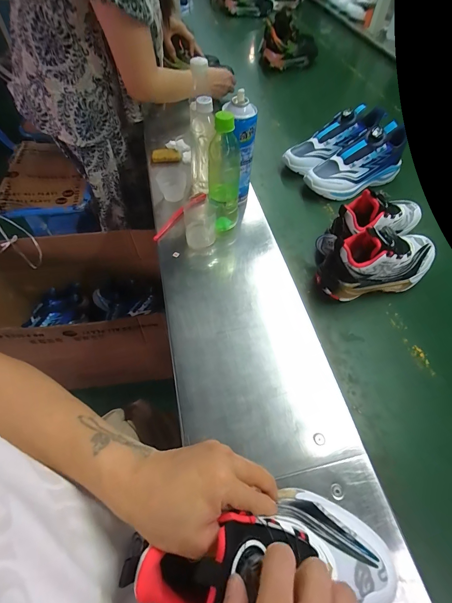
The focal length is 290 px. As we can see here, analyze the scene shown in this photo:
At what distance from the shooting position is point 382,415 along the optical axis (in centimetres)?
43.6

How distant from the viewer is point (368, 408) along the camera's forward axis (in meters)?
0.44

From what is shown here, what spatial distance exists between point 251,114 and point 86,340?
2.227 feet

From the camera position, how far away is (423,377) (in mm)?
469

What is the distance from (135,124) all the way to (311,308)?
71.5 centimetres

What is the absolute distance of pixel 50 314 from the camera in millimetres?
1016

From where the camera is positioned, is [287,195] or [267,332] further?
[287,195]

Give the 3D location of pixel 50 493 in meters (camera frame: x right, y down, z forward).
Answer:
(-0.149, 0.163, 0.247)

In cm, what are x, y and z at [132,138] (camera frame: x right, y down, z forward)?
(-28.3, -49.1, 87.4)

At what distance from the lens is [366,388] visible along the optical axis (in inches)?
18.09

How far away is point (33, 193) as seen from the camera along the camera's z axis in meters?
0.92

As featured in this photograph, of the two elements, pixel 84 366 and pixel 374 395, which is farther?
pixel 84 366

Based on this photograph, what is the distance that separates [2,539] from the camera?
0.19m

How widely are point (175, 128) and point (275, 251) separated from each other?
0.55 m

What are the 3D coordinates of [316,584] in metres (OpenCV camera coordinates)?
(0.063, 0.196, 0.201)

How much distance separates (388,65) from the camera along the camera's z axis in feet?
4.38

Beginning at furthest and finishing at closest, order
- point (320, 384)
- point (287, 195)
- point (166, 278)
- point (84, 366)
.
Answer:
point (84, 366) > point (287, 195) > point (166, 278) > point (320, 384)

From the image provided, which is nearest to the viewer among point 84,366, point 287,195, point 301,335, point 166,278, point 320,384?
point 320,384

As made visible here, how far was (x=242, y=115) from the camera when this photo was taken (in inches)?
19.45

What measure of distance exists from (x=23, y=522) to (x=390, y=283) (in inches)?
23.02

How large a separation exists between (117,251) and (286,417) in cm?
83.1

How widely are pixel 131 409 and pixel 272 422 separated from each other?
0.32 metres

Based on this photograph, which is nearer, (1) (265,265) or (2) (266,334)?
(2) (266,334)
